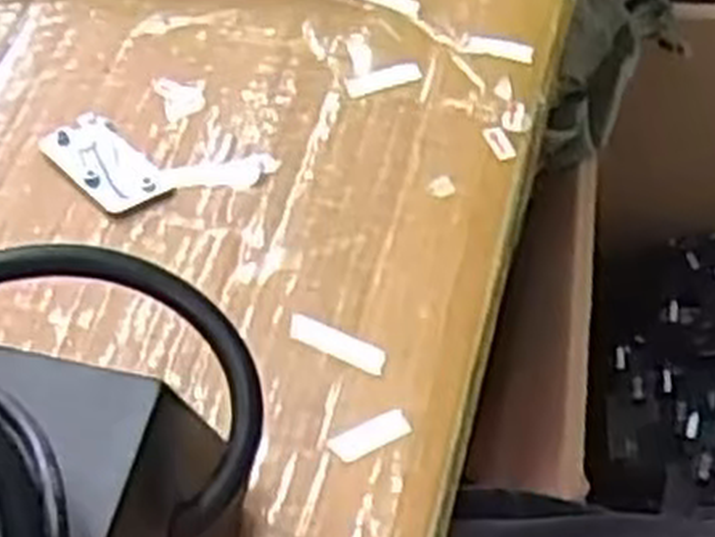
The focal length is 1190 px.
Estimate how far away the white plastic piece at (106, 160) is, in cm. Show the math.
Edges: (60, 127), (145, 208)
Real span ≈ 2.9 cm
Span in pixels = √((145 − 60)² + (208 − 127)²) = 117 px
Distance from the camera = focal length × real span ÷ span in pixels = 1190 × 2.9 ÷ 117 = 29.5 cm
